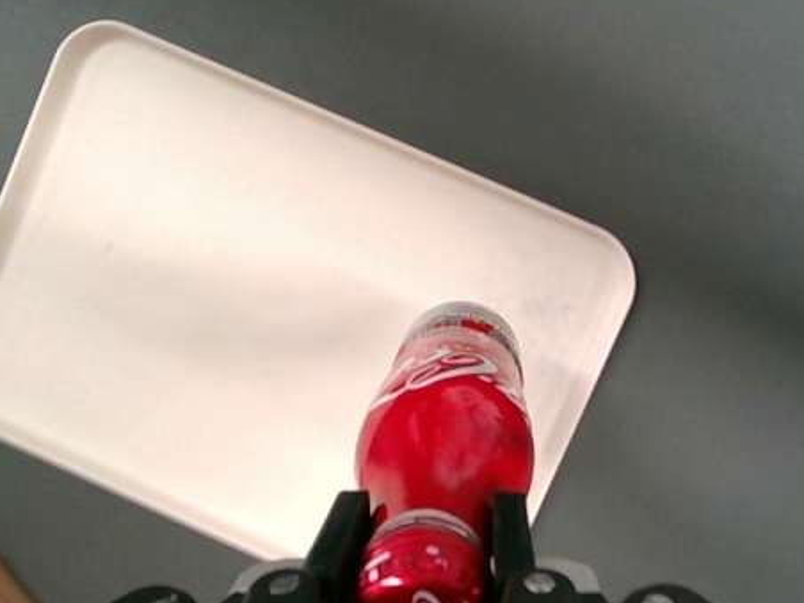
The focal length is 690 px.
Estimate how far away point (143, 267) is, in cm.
42.5
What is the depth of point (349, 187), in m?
0.419
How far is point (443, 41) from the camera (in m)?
0.415
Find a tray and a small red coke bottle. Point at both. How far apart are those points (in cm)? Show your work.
Tray: pixel (209, 264), depth ~ 42.3 cm
Small red coke bottle: pixel (445, 433), depth ~ 15.8 cm
Gap across the image ~ 16.2 cm
Depth gap = 42.3 - 15.8 = 26.5 cm
Total distance = sqrt(gap across the image**2 + depth gap**2) = sqrt(16.2**2 + 26.5**2) = 31.1 cm
